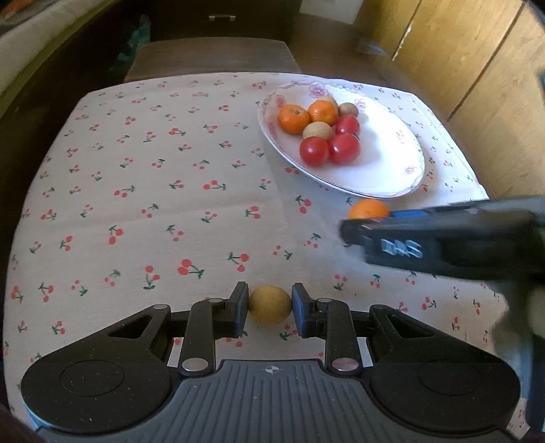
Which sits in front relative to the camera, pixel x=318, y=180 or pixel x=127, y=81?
Pixel x=318, y=180.
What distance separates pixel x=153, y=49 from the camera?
About 332 mm.
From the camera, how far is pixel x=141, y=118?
About 244 mm.
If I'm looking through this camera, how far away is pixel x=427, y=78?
About 701 mm.
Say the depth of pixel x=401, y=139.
About 260 mm.
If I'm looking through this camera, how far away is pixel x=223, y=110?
About 270 mm.
